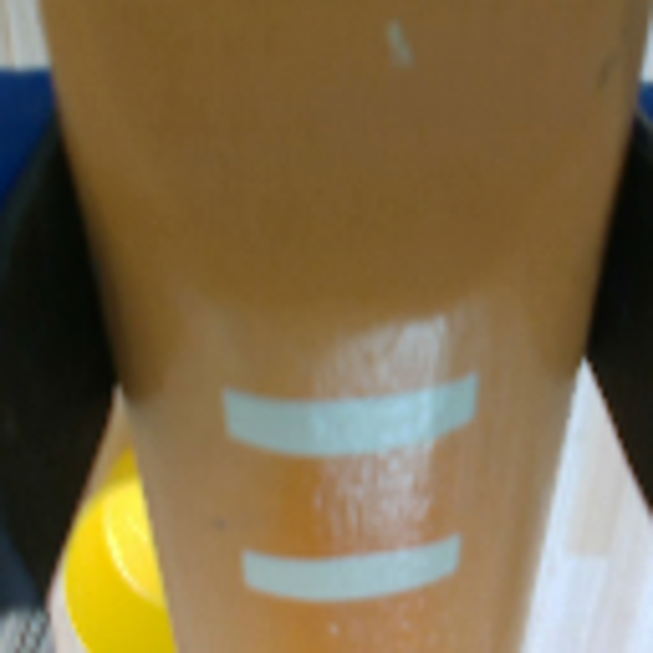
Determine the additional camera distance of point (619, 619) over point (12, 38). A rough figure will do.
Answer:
14 centimeters
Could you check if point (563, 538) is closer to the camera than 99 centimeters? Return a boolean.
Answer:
true
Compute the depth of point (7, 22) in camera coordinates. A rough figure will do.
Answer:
31 centimeters
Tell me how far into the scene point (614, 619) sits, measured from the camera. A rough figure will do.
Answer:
46 centimeters
